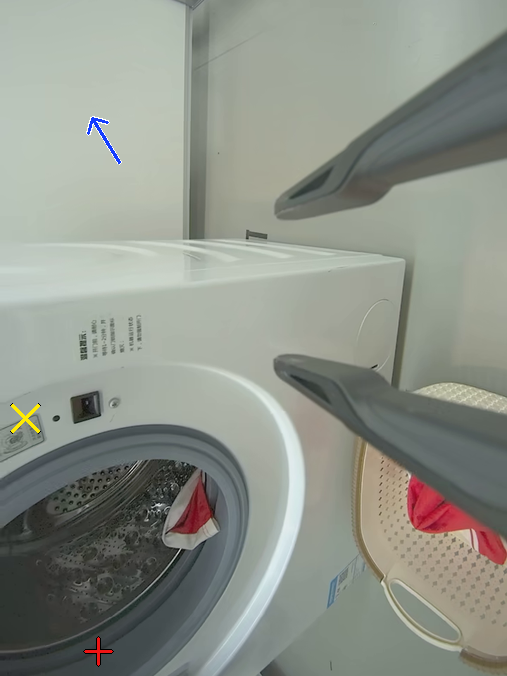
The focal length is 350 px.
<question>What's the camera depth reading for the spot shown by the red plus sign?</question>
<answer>43.5cm</answer>
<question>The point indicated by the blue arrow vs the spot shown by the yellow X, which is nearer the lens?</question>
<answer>the spot shown by the yellow X</answer>
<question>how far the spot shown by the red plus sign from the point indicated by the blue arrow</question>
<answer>89.4cm</answer>
